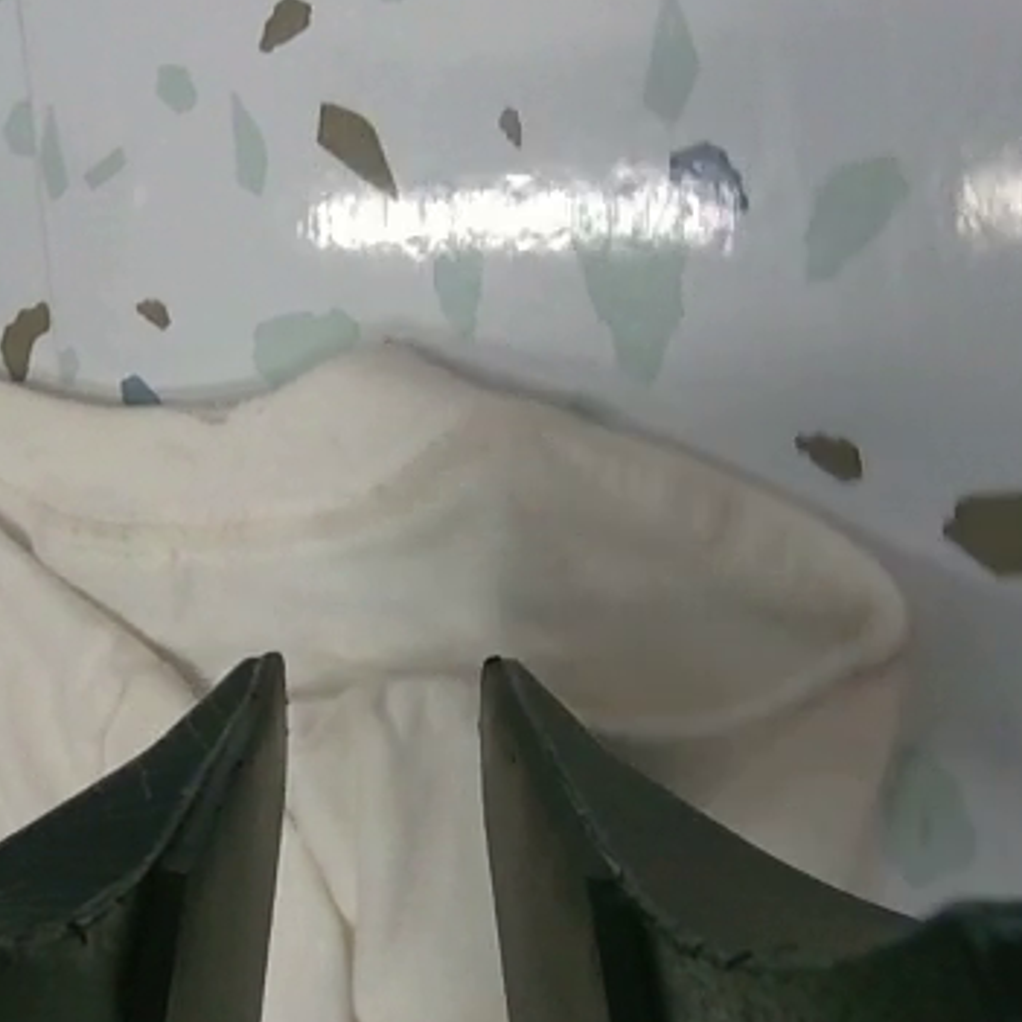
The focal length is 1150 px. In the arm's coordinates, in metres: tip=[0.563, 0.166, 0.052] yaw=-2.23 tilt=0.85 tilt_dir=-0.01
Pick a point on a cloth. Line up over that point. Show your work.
Cloth: at (39, 566)
Where the gripper would land: (502, 625)
Gap right in the image ≈ -0.103 m
Gap up in the image ≈ -0.004 m
Image right, in the arm's axes = (cos(yaw), sin(yaw)) = (cos(-2.23), sin(-2.23)) = (-0.612, -0.790)
Image up, in the arm's axes = (-sin(yaw), cos(yaw)) = (0.790, -0.612)
Move = gap right × image right + gap up × image up = -0.103 × (-0.612, -0.790) + (-0.004) × (0.790, -0.612) = (0.060, 0.084) m
Target = tip + move = (0.563, 0.166) + (0.060, 0.084) = (0.623, 0.250) m
Distance to move = √(0.060² + 0.084²) = 0.103 m
Already lined up (within 0.02 m)? 0.103 ≥ 0.02, so no
